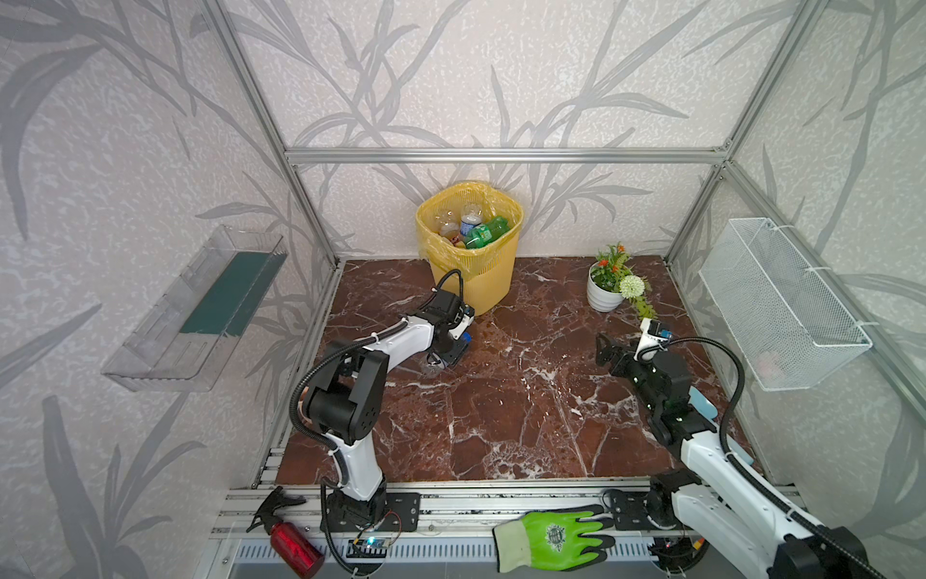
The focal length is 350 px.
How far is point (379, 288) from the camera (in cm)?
115.4
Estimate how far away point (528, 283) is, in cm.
116.6
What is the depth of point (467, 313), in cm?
89.8
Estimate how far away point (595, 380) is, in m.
0.948
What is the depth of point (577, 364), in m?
0.979
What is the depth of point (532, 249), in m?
1.246
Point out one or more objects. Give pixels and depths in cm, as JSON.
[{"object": "artificial green flowering plant", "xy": [613, 272], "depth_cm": 99.1}, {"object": "white flower pot", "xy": [604, 300], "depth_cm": 102.9}]
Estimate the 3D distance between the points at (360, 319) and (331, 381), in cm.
60.0
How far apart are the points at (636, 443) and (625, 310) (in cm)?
40.2
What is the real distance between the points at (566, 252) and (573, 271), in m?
0.096
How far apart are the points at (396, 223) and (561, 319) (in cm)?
61.1
